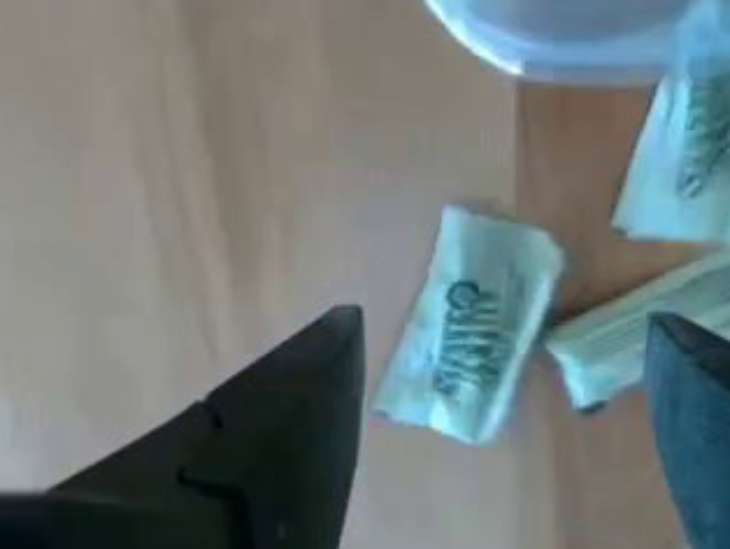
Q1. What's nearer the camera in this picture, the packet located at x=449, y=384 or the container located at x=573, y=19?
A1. That's the container.

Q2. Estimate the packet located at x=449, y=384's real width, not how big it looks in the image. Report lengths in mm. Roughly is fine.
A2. It measures about 30 millimetres.

